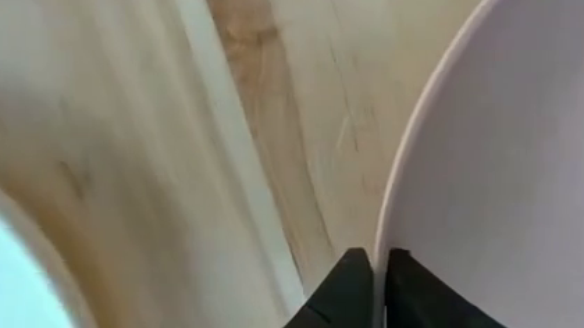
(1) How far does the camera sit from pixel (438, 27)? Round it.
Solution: 12 cm
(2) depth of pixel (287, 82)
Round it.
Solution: 12 cm
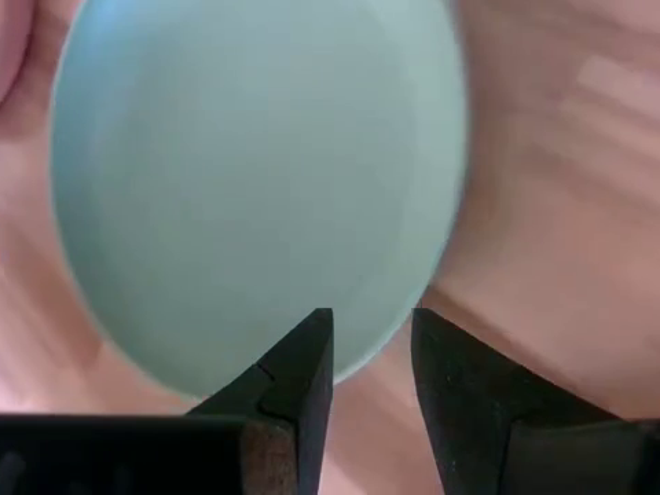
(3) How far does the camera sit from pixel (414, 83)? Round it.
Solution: 16 cm
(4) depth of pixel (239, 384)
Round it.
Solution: 7 cm
